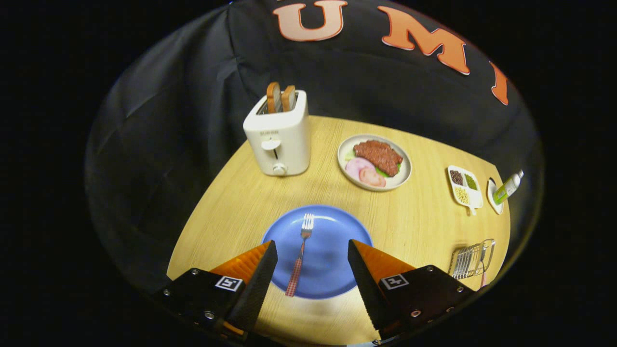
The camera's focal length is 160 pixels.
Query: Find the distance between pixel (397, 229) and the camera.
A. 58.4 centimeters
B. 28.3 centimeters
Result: B. 28.3 centimeters
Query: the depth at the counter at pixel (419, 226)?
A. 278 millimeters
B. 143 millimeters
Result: A. 278 millimeters
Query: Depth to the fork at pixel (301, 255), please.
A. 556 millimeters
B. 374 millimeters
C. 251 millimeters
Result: C. 251 millimeters
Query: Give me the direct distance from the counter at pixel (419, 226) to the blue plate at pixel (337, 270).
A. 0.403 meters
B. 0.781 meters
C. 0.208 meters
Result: C. 0.208 meters
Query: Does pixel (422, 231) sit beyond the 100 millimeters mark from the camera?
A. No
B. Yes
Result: B. Yes
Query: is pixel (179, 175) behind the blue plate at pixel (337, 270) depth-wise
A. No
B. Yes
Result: B. Yes
